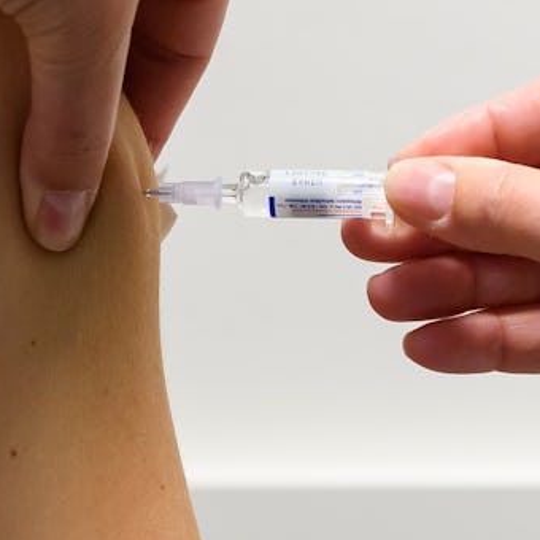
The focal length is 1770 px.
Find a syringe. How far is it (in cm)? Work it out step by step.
Pixel: (288, 192)
Opposite edges: (145, 192), (386, 199)
Apparent size = √((386 − 145)² + (199 − 192)²) = 241 px
True size ≈ 4.8 cm
Distance from the camera = focal length × true size / apparent size = 1770 × 4.8 / 241 = 35.3 cm
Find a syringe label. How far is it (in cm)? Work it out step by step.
Pixel: (324, 192)
Opposite edges: (269, 194), (381, 192)
Apparent size = √((381 − 269)² + (194 − 192)²) = 112 px
True size ≈ 2.3 cm
Distance from the camera = focal length × true size / apparent size = 1770 × 2.3 / 112 = 36.3 cm
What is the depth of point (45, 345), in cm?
30.1
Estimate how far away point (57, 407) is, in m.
0.300
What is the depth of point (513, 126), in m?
0.366
